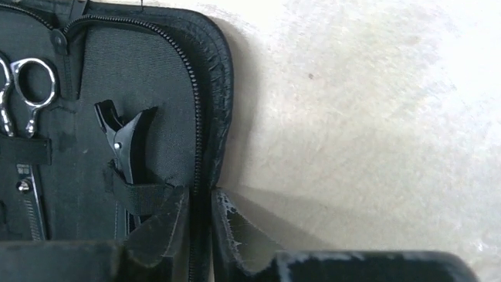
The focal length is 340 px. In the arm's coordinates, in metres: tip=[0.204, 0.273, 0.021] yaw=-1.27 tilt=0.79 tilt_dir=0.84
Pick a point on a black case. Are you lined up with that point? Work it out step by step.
Black case: pixel (137, 56)
Spot straight below the gripper: (213, 190)
Offset right in the image ≈ -0.035 m
Offset up in the image ≈ 0.062 m
Image right, in the arm's axes = (cos(yaw), sin(yaw)) = (cos(-1.27), sin(-1.27)) = (0.296, -0.955)
Image up, in the arm's axes = (-sin(yaw), cos(yaw)) = (0.955, 0.296)
Move = offset right × image right + offset up × image up = -0.035 × (0.296, -0.955) + 0.062 × (0.955, 0.296) = (0.049, 0.052) m
Goal = tip + move = (0.204, 0.273) + (0.049, 0.052) = (0.253, 0.325) m
Distance to move = √(0.049² + 0.052²) = 0.071 m
Lined up (within 0.02 m)? 0.071 ≥ 0.02, so no
